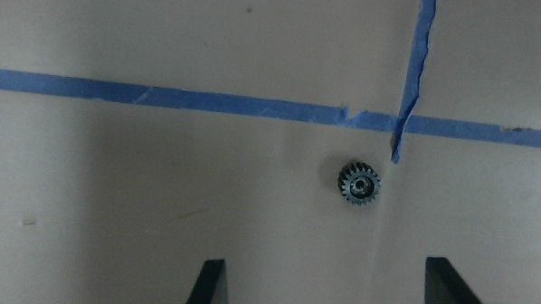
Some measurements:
How far ahead of the fingertips, along the approach axis, is the small black bearing gear?
Answer:
~6.9 cm
Calculate the tool-frame translation, excluding approach, that aligns the gripper with the small black bearing gear.
Answer:
Right: 2.3 cm, then up: 1.9 cm
